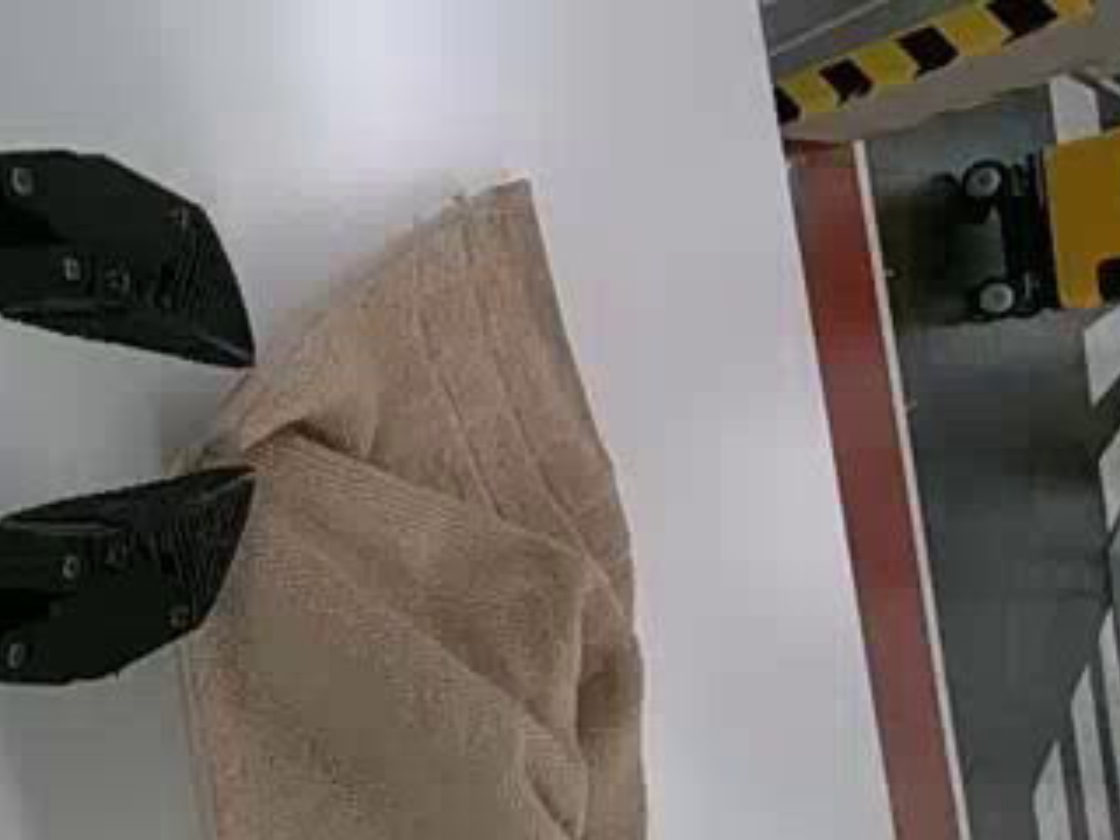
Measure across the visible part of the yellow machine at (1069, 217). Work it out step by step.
Real size ≈ 69.8 cm
Edge pixels: (1059, 148), (1082, 307)
Size in pixels = √((1082 - 1059)² + (307 - 148)²) = 161 px
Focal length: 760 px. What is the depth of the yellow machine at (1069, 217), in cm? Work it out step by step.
Depth = focal length × real size / size in pixels = 760 × 69.8 / 161 = 329.5 cm
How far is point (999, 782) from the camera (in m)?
3.284
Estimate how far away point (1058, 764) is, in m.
3.988
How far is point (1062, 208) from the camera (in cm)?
326.1
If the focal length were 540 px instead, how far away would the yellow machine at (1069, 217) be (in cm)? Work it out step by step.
Depth = focal length × real size / size in pixels = 540 × 69.8 / 161 = 234.1 cm
